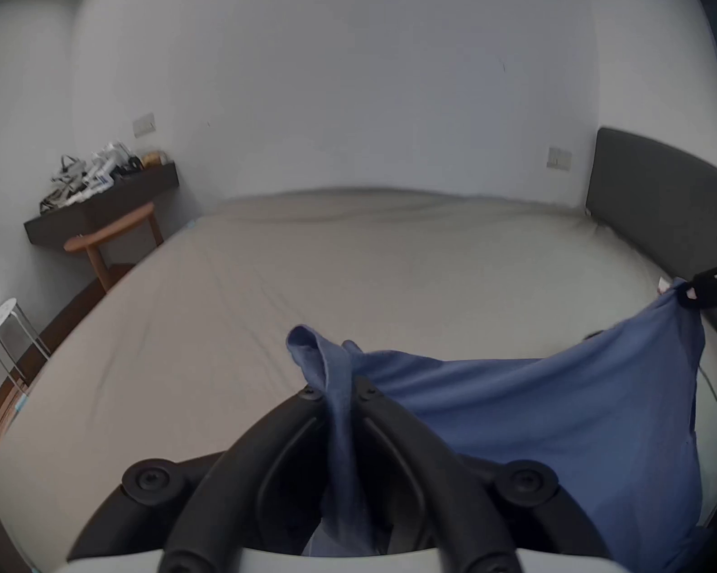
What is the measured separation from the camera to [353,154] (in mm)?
1021

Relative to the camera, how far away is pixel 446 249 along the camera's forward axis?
677mm

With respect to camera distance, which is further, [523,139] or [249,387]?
[523,139]

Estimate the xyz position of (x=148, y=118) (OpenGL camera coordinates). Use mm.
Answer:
(-1093, 866, -834)

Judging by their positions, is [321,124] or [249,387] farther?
[321,124]

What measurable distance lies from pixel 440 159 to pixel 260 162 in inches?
32.50

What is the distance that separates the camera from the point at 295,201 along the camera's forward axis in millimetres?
995

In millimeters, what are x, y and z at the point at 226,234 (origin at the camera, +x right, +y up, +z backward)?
(-445, 171, -776)

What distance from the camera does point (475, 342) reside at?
416 millimetres

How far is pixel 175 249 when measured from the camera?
698 mm

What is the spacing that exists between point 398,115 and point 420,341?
0.948m

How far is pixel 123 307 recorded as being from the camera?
458mm

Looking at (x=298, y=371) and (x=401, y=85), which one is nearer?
(x=298, y=371)

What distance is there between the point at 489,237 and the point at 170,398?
895 mm

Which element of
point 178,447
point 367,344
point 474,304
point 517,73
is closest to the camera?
point 178,447

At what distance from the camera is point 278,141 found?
38.64 inches

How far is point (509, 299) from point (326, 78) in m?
1.045

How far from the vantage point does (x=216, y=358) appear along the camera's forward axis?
381mm

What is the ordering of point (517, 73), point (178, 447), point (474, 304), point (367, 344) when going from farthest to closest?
point (517, 73)
point (474, 304)
point (367, 344)
point (178, 447)

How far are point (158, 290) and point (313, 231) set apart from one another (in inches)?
19.06

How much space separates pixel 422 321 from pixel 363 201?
0.646m

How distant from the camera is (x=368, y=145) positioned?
0.997m

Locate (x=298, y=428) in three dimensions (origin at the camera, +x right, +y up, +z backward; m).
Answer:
(-0.018, -0.047, -0.074)
